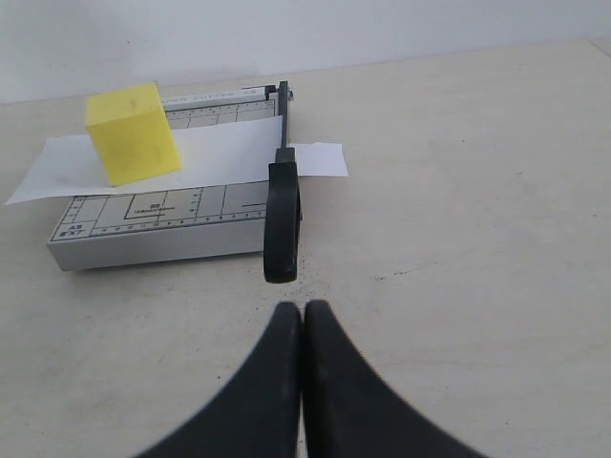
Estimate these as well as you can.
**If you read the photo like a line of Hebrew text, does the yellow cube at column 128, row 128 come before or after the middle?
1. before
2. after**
2.

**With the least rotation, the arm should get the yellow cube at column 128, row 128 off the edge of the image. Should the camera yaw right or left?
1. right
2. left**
1.

